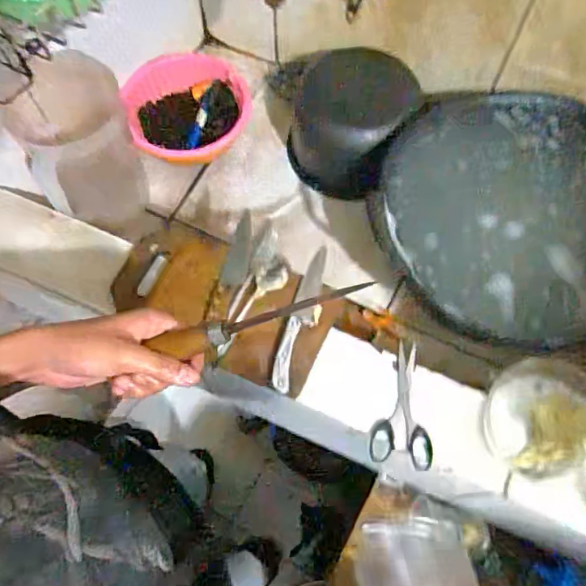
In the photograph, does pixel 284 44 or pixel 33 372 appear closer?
pixel 33 372

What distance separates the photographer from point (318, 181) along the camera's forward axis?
930 millimetres

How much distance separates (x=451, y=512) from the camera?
76.8 cm

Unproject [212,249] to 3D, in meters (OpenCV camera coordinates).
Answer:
(-0.109, -0.058, 0.709)

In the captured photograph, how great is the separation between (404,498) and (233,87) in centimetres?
77.0

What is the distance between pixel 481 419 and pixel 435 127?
45.0 cm

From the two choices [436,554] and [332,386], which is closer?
[332,386]

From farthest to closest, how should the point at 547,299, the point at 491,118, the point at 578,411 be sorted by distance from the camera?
the point at 491,118, the point at 547,299, the point at 578,411

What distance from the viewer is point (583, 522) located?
0.568 meters

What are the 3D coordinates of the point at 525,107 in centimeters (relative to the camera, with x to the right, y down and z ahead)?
(35.4, -28.2, 80.2)

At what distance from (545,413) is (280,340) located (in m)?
0.320

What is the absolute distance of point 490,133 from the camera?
2.626ft

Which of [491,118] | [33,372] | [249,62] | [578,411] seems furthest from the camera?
[249,62]

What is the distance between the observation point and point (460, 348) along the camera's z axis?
79.1 centimetres

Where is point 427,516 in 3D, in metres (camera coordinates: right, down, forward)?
(0.203, 0.337, 0.780)

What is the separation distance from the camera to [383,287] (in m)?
0.847

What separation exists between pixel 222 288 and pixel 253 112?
0.457m

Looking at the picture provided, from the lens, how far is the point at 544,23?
0.747 metres

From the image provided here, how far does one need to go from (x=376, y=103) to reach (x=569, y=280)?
422mm

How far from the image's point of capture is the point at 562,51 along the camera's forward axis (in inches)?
30.58

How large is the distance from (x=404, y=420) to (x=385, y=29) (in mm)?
680

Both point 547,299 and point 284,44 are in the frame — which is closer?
point 547,299

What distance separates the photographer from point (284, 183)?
932mm
